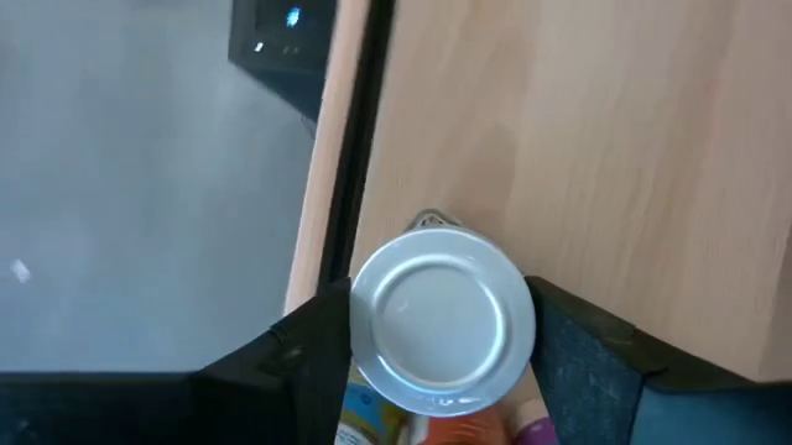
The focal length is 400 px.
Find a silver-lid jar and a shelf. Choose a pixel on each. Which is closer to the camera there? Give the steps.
Silver-lid jar: pixel (442, 318), depth ≈ 9.0 cm
Shelf: pixel (594, 147), depth ≈ 18.8 cm
Comparison: 9.0 < 18.8
Answer: silver-lid jar
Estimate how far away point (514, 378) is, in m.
0.09
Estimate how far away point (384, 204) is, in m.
0.20
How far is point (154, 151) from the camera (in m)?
1.03
